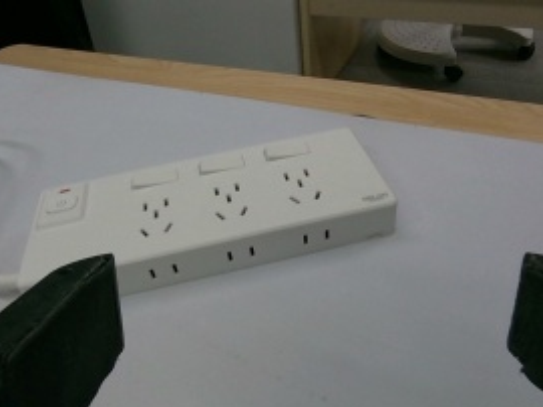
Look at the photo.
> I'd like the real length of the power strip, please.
21.1cm.
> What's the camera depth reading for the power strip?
25.3cm.
